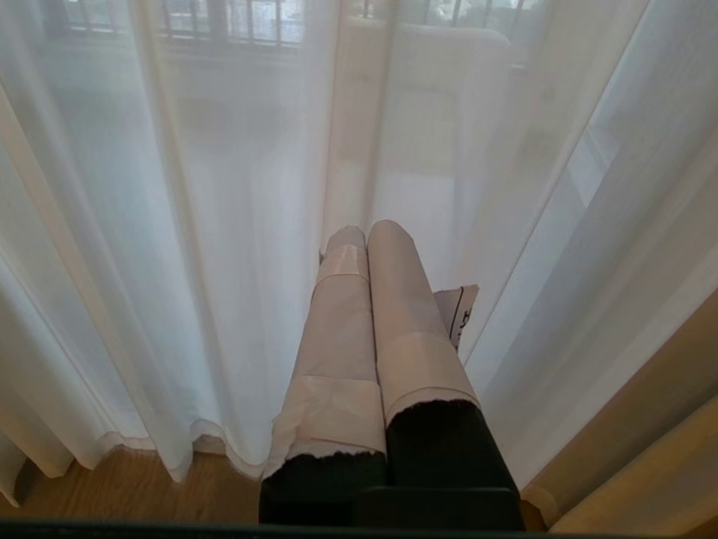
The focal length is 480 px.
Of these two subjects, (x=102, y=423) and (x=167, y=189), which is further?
(x=102, y=423)

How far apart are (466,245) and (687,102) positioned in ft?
0.907

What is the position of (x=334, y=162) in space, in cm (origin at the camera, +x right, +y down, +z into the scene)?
(-3.0, -12.4, 55.7)

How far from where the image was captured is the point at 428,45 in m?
0.469

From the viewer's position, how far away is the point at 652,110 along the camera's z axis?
19.65 inches

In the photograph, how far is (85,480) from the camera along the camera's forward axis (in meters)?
1.043

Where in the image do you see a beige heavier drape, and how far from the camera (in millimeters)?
[707, 390], 601 millimeters

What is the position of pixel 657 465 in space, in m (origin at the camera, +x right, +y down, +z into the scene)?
(0.399, 0.263, 0.665)

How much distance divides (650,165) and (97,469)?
1204 mm

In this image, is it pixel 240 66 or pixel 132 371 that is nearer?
pixel 240 66

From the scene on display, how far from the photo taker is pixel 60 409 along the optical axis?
91.1cm

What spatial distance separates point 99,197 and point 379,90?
1.250 ft

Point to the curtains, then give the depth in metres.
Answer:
(145, 261), 0.694 metres

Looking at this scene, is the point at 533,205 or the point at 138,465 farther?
the point at 138,465

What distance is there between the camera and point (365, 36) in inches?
18.02

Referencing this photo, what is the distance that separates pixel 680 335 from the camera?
0.564m

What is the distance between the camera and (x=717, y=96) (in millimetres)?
470

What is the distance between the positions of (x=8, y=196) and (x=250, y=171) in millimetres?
323

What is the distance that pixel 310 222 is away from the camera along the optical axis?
62.1 centimetres
